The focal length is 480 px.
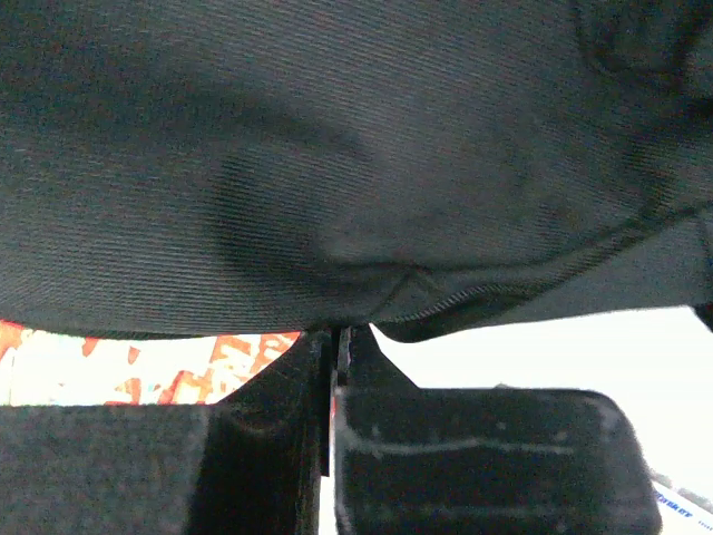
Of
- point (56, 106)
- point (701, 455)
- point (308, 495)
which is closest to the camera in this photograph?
point (308, 495)

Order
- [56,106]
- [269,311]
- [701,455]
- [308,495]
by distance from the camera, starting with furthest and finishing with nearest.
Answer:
[701,455]
[269,311]
[56,106]
[308,495]

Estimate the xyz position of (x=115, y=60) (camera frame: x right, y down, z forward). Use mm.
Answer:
(-55, -47, 110)

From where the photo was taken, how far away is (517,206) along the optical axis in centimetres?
13.4

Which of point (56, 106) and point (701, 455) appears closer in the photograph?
point (56, 106)

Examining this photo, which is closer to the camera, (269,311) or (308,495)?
(308,495)

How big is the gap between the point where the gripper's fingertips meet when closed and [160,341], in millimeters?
109

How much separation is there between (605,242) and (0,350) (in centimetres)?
26.1

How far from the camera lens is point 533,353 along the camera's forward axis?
0.628 ft

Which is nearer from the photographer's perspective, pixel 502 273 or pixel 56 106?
pixel 56 106

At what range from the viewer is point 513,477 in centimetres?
3.0

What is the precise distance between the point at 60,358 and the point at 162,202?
0.152 metres

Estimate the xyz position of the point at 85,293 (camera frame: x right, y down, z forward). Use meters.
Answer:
(-0.067, 0.006, 0.119)

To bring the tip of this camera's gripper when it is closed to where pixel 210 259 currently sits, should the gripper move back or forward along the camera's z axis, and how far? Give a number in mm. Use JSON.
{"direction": "back", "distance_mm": 25}

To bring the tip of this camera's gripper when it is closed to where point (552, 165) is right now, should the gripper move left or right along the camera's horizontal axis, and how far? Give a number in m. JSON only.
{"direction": "right", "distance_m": 0.056}

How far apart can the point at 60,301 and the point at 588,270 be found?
0.136m

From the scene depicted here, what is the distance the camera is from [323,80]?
0.116 m

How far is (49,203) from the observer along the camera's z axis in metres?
0.112

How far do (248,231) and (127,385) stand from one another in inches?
5.47

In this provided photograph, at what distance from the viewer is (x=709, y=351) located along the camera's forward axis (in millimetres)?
169

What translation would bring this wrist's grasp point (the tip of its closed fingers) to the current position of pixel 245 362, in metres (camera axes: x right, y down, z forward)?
(-0.045, 0.024, 0.063)

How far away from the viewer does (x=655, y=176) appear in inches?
4.73

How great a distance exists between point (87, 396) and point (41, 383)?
0.024m

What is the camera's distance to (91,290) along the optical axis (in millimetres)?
119

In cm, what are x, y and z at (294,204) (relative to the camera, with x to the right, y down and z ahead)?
(-1.6, -1.7, 12.8)

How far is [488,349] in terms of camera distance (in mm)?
197

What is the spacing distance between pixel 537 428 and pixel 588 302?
117mm
